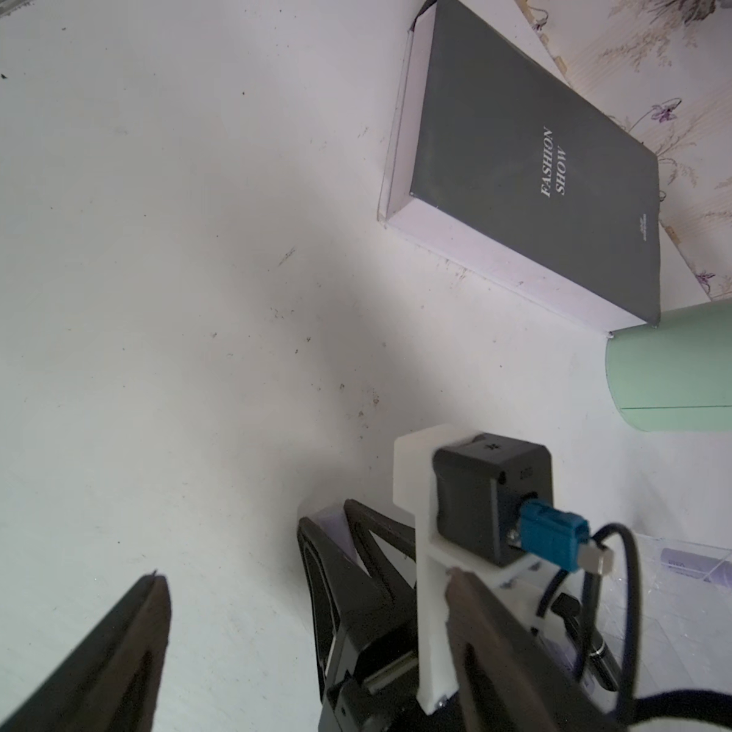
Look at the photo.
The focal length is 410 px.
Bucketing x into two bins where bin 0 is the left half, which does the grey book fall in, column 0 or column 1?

Column 1

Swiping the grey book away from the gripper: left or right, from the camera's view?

Right

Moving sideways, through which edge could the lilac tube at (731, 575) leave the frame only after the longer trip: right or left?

Left

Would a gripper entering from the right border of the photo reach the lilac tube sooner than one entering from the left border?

Yes

